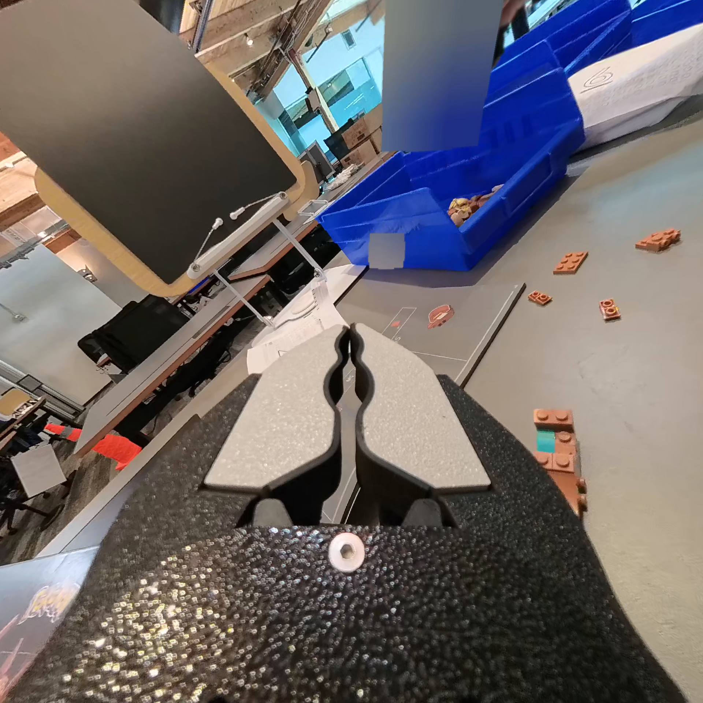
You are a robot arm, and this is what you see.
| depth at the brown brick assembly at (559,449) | 14.2cm |
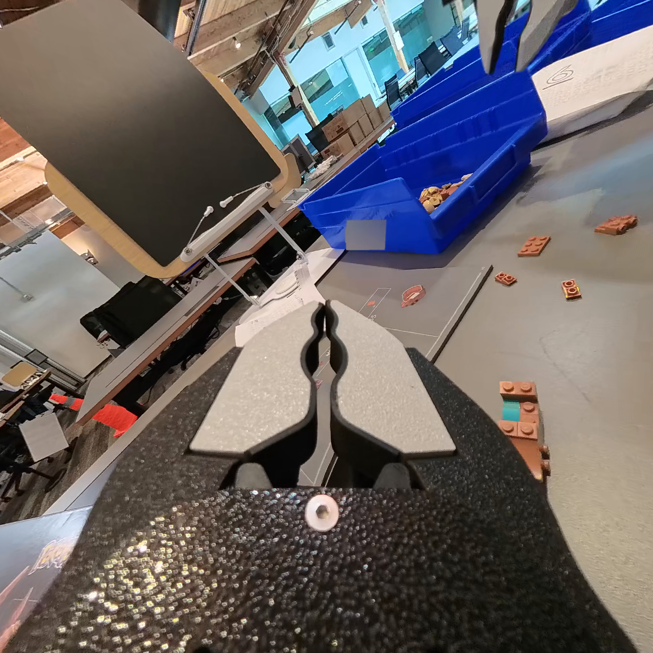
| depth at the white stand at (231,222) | 48.8cm |
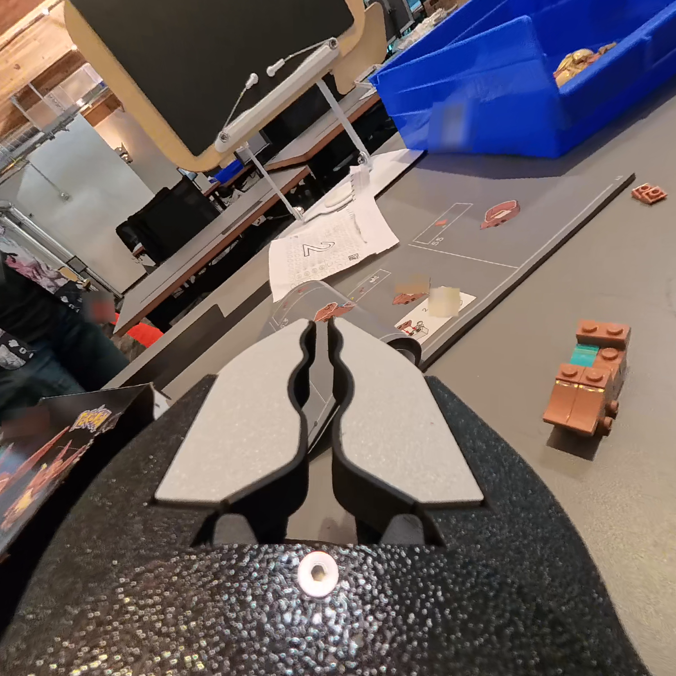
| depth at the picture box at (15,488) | 21.9cm |
